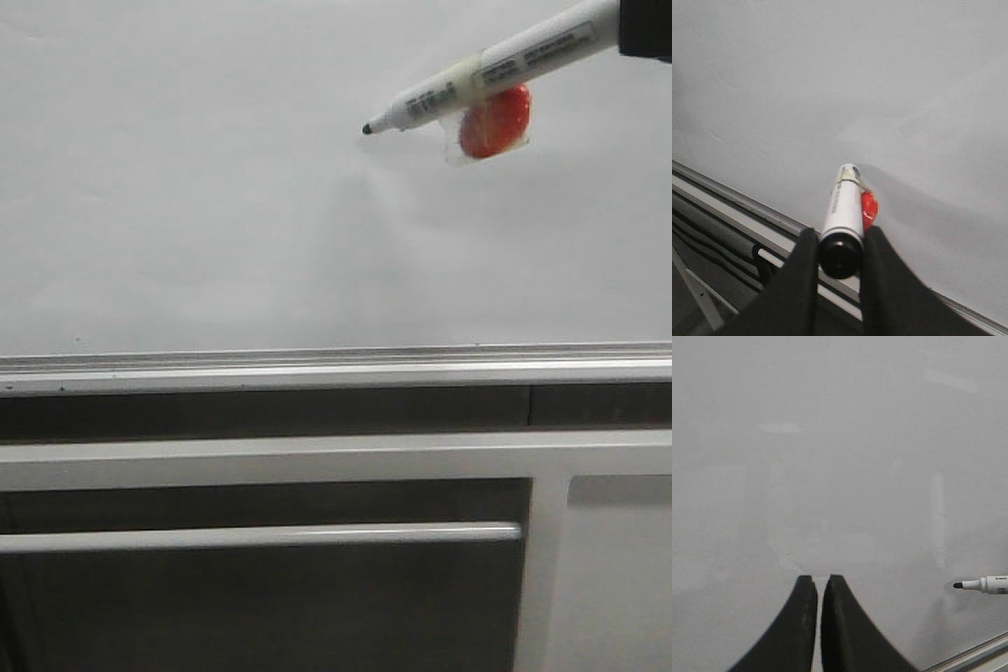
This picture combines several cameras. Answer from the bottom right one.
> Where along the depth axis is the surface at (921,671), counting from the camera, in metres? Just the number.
0.373
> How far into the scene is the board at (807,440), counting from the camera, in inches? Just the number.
7.8
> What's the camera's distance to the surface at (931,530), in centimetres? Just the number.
29.0
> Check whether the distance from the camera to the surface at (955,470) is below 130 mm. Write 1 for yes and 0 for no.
0
